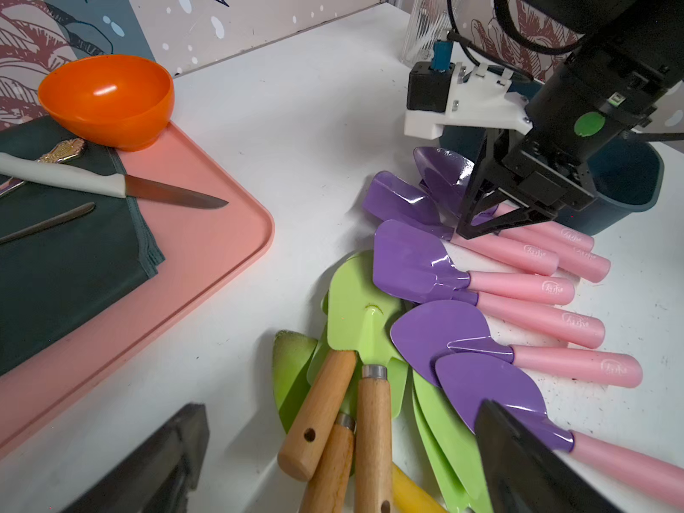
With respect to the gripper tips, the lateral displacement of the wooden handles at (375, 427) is 2.1 cm right.
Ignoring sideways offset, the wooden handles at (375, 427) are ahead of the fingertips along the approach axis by 5.2 cm.
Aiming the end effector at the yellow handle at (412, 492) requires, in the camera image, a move down.
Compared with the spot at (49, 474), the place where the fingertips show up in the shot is higher.
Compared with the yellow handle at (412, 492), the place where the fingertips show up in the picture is higher.
